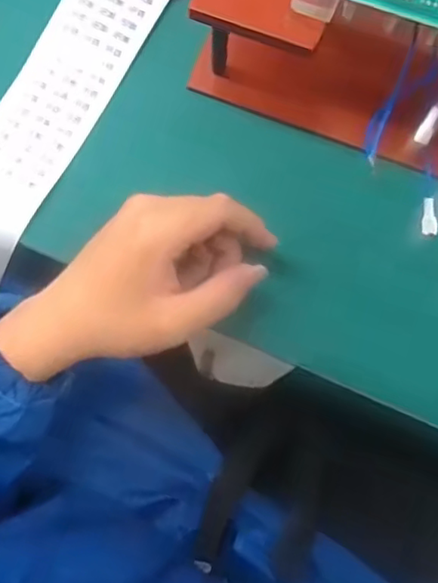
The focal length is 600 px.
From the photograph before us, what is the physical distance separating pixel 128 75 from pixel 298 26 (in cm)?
13.8

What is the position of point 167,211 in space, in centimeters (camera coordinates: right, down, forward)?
(-2.7, -4.2, 31.2)

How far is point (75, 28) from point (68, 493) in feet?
1.034

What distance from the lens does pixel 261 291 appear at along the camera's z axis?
0.515 metres

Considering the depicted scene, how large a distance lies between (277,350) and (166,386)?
0.333ft

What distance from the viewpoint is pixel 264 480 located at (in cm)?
48.2

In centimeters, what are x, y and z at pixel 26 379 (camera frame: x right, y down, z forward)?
(-10.5, 4.7, 32.9)

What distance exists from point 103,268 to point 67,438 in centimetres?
18.1

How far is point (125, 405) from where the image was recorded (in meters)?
0.474

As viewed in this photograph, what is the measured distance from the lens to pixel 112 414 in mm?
466

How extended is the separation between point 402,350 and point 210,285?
249 mm

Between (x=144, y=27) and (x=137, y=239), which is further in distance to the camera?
(x=144, y=27)

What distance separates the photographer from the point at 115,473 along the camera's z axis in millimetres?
451

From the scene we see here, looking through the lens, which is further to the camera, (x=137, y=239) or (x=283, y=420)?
(x=283, y=420)

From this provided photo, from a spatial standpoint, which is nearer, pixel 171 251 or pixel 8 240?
pixel 171 251

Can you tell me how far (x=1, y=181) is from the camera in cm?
37.3

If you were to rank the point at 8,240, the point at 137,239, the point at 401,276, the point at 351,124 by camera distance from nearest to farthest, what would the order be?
the point at 137,239, the point at 8,240, the point at 351,124, the point at 401,276

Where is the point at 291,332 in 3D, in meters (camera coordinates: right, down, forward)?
(0.061, 0.034, 0.524)

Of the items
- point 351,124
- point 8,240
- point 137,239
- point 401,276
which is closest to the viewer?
point 137,239

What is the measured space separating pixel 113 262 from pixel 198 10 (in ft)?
0.464

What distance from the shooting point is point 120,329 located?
31.4 cm

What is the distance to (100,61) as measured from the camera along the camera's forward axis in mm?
392

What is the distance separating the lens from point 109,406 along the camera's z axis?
18.42 inches
